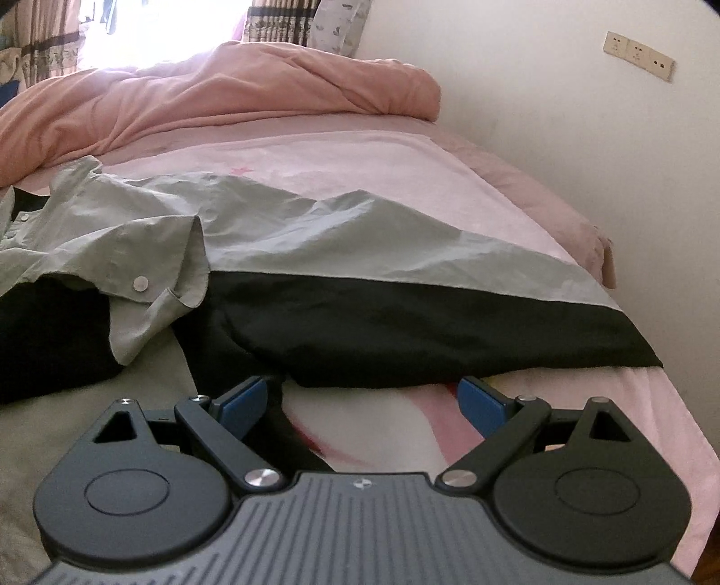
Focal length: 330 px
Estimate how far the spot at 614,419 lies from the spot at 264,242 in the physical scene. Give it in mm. 247
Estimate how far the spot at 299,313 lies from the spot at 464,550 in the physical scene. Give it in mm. 175
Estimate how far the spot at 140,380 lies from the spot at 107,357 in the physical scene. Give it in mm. 29
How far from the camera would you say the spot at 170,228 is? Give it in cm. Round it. 21
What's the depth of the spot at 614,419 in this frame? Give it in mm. 67
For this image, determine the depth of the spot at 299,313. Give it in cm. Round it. 20
